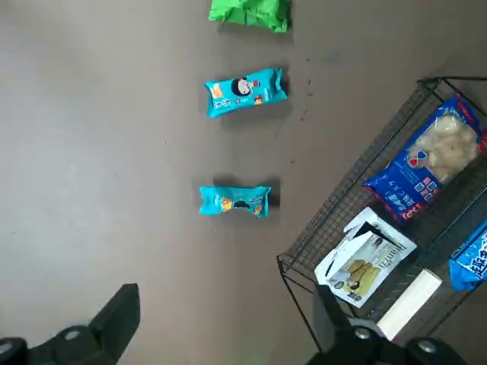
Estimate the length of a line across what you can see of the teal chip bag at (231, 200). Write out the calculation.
Physical size ~ 11.2 cm
Opposite edges: (202, 199), (267, 202)
Size in the image = sqrt((267 - 202)**2 + (202 - 199)**2) = 65 px
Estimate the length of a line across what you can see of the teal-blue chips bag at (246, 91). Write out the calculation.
Physical size ~ 11.6 cm
Opposite edges: (209, 99), (280, 84)
Size in the image = sqrt((280 - 209)**2 + (99 - 84)**2) = 73 px
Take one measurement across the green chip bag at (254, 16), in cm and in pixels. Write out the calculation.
Physical size ~ 12.0 cm
Opposite edges: (208, 16), (287, 16)
Size in the image = 287 - 208 = 79 px
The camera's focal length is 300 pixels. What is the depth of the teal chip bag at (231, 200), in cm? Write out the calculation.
Depth = focal length * physical size / size in the image = 300 * 11.2 / 65 = 51.7 cm
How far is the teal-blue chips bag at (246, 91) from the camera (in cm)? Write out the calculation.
Depth = focal length * physical size / size in the image = 300 * 11.6 / 73 = 47.7 cm
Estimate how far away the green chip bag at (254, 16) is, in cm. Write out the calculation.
Depth = focal length * physical size / size in the image = 300 * 12.0 / 79 = 45.6 cm
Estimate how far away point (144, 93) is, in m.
0.49
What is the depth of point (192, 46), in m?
0.48
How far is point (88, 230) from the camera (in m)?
0.55
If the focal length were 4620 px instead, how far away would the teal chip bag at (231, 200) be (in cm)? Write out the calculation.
Depth = focal length * physical size / size in the image = 4620 * 11.2 / 65 = 796.1 cm
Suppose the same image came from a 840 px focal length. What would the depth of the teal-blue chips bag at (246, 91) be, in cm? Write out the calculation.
Depth = focal length * physical size / size in the image = 840 * 11.6 / 73 = 133.5 cm
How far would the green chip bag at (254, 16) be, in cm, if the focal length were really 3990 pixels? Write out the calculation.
Depth = focal length * physical size / size in the image = 3990 * 12.0 / 79 = 606.1 cm
